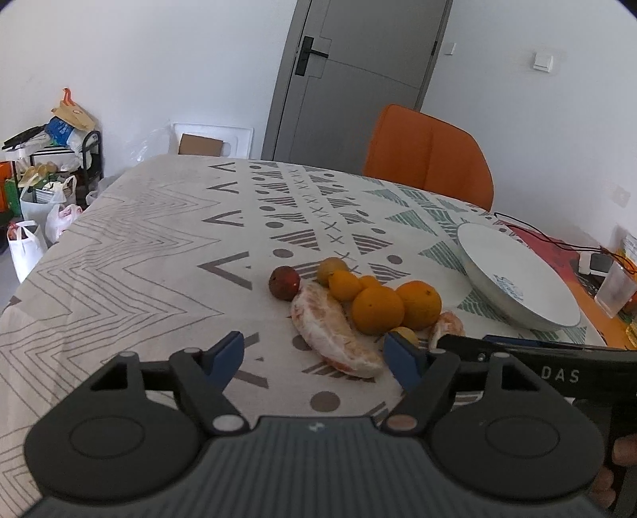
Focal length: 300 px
Find the white plate at pixel (527, 290) in the image. Is the small red fruit at pixel (284, 283) to the right or left of it?
Left
From what you can see, is the small red fruit at pixel (284, 283) narrow enough to fit between fingers opened to 5.3 cm?
Yes
Seen from the camera, does the small red fruit at pixel (284, 283) have to move closer or farther to get over to the white plate at pixel (527, 290)?
Farther
